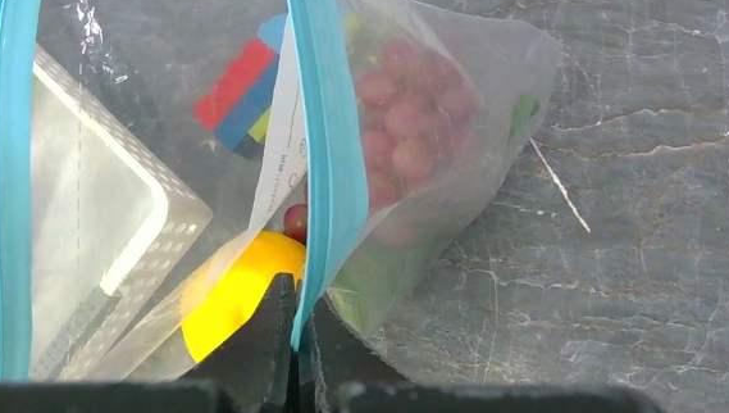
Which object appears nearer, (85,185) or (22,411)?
(22,411)

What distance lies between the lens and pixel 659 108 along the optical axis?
0.328m

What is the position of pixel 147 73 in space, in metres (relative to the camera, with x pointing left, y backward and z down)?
(0.157, -0.388, -0.096)

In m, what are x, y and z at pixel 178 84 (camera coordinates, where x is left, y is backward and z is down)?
(0.132, -0.382, -0.087)

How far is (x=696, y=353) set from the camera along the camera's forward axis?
1.019 ft

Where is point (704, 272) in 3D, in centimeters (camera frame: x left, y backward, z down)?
(-17.9, -31.4, 3.5)

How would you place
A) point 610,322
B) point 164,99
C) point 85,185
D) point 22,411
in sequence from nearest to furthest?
point 22,411
point 610,322
point 85,185
point 164,99

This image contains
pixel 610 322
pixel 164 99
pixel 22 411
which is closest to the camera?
pixel 22 411

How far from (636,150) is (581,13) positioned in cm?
8.6

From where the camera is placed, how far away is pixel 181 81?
38.2 cm

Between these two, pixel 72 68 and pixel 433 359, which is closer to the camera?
pixel 433 359

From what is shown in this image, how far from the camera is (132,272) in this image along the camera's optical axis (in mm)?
284

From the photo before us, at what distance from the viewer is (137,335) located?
0.328m

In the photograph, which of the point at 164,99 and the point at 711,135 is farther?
the point at 164,99

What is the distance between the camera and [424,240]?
33.3 cm

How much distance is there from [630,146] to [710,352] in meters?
0.116

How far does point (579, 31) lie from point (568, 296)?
15.4cm

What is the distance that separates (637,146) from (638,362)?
11.8 centimetres

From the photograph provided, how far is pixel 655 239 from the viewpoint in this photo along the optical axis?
0.320m

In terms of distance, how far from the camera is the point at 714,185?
31.8 centimetres

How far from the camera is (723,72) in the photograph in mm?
324

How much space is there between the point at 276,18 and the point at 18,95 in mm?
221

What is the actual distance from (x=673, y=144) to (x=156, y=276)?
304 millimetres
